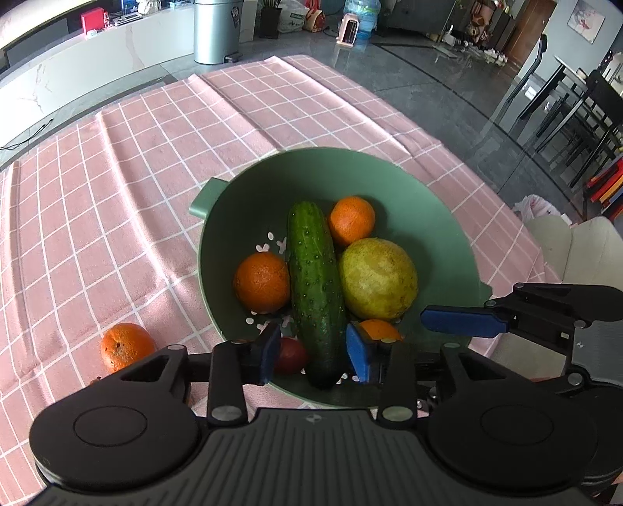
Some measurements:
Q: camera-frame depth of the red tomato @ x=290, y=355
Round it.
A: 17 cm
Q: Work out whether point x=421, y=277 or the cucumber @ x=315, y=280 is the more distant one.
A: Point x=421, y=277
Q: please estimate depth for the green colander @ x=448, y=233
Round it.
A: 22 cm
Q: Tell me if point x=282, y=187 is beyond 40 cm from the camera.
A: No
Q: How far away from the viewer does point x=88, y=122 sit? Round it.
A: 31 cm
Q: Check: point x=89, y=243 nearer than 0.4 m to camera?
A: Yes
